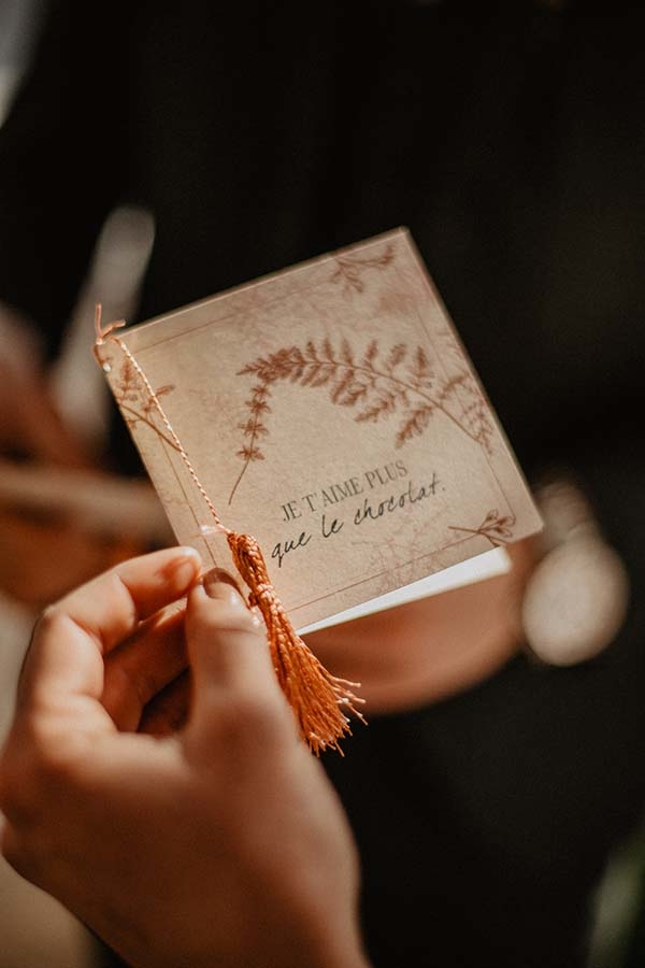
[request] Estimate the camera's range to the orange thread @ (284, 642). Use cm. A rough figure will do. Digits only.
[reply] 23
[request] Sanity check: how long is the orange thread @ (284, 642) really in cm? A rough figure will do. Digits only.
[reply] 12
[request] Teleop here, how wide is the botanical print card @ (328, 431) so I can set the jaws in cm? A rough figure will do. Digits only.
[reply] 9
